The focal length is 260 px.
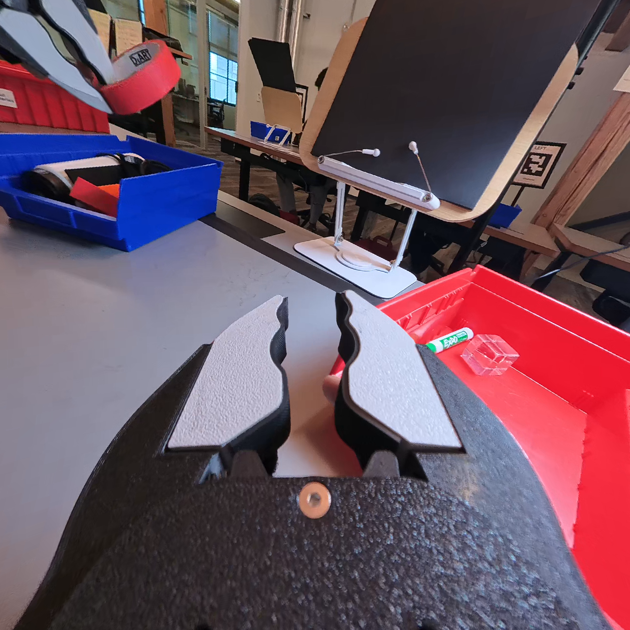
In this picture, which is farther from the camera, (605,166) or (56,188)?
(605,166)

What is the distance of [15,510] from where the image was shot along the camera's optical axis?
147mm

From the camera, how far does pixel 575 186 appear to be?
183.6 centimetres

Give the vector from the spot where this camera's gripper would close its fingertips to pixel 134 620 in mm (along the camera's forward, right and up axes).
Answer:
(-107, -25, -52)

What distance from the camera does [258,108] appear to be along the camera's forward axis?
15.185 ft

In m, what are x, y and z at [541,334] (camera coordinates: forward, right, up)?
(0.333, 0.285, -0.025)

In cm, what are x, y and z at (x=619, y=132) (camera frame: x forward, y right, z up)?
(164.2, 189.5, 113.7)

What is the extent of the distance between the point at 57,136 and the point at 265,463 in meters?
0.593

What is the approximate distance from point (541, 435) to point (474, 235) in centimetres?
107.3

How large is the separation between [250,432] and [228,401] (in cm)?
1.2

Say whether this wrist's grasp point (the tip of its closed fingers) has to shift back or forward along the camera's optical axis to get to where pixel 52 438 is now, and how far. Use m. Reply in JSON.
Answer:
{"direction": "forward", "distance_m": 0.034}

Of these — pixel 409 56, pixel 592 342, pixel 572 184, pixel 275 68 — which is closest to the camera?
pixel 592 342

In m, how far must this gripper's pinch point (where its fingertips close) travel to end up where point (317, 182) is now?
1.858

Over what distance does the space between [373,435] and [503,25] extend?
21.06 inches

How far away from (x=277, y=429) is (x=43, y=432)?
21.2cm

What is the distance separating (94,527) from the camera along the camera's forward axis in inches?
1.94

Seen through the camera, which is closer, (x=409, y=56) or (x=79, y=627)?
(x=79, y=627)

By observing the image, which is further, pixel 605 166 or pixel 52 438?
pixel 605 166

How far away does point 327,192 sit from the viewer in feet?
7.503

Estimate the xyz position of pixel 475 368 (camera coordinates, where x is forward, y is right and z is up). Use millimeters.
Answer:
(334, 202, -68)

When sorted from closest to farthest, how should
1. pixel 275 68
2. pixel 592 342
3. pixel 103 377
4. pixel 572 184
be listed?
pixel 103 377, pixel 592 342, pixel 275 68, pixel 572 184

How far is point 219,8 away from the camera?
4.409 m

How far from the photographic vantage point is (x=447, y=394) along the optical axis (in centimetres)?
7.5

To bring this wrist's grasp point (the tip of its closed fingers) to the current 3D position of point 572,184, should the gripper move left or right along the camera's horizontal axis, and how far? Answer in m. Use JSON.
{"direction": "right", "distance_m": 1.793}

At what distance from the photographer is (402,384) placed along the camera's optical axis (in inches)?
3.07

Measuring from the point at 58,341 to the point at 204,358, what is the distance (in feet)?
0.813

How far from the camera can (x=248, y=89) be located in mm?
4379
